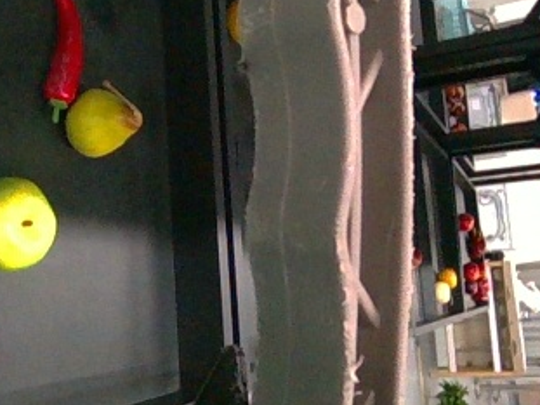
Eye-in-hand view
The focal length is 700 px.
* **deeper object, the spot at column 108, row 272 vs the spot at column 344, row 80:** the spot at column 108, row 272
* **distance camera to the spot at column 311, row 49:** 6.8 cm
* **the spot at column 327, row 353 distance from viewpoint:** 6.6 cm
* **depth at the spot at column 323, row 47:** 6.7 cm
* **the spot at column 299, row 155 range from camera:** 6.8 cm
